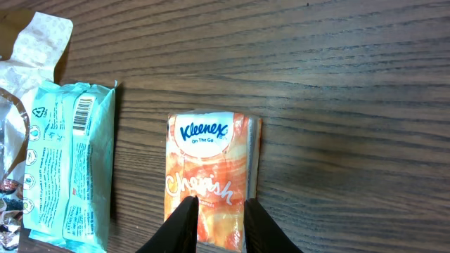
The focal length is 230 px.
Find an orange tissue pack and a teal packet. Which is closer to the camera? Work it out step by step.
Orange tissue pack: pixel (228, 128), depth ~ 10.9 cm
Teal packet: pixel (71, 140), depth ~ 17.0 cm
Compare the depths: 10.9 < 17.0
Closer: orange tissue pack
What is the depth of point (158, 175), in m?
0.17
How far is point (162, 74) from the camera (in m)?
0.16
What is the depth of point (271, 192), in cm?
14.1
